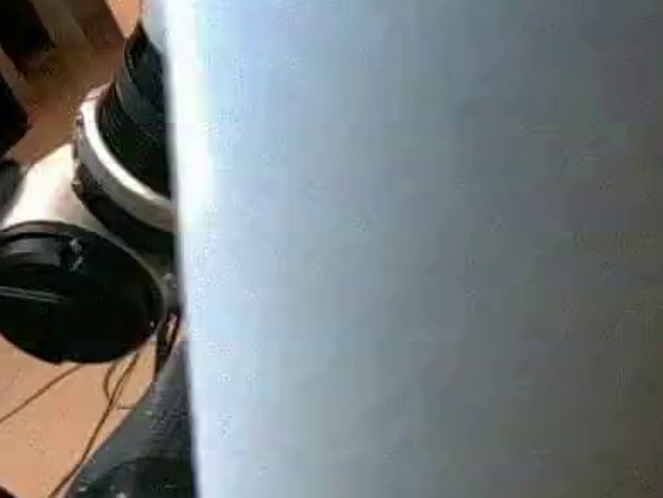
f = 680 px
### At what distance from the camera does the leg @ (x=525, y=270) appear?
4.4 cm

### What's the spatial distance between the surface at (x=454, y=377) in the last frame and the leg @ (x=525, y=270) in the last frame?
0.9 cm

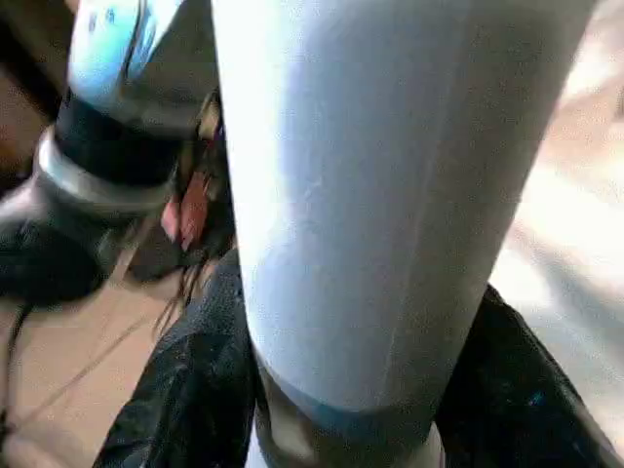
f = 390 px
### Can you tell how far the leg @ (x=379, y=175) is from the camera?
4.5 cm

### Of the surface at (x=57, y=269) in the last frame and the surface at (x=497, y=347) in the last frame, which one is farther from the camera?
the surface at (x=57, y=269) in the last frame

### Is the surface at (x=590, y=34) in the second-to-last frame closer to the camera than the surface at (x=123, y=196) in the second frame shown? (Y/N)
Y

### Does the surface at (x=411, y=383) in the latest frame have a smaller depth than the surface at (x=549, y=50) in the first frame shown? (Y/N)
N

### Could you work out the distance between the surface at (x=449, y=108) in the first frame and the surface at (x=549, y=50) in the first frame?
0.7 cm

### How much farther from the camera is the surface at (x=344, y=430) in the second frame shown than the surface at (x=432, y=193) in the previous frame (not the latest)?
2.5 cm

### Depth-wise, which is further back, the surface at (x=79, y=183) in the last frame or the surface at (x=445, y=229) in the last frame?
the surface at (x=79, y=183) in the last frame

